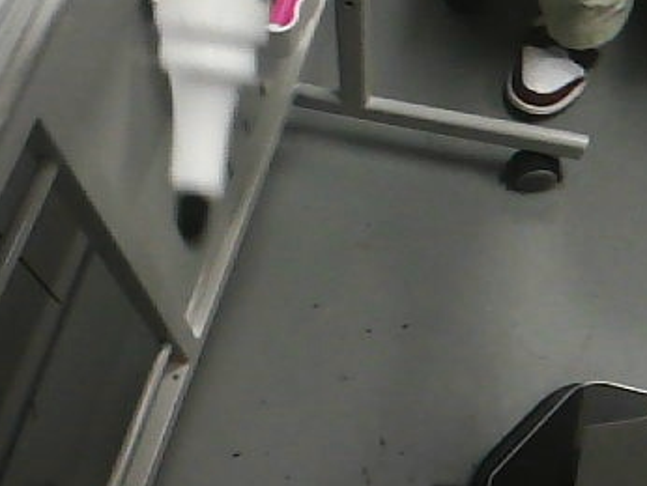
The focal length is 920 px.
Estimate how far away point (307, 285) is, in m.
1.171
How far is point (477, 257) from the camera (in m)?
1.149
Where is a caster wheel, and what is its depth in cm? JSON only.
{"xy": [531, 174], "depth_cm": 114.8}
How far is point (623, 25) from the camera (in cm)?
113.4
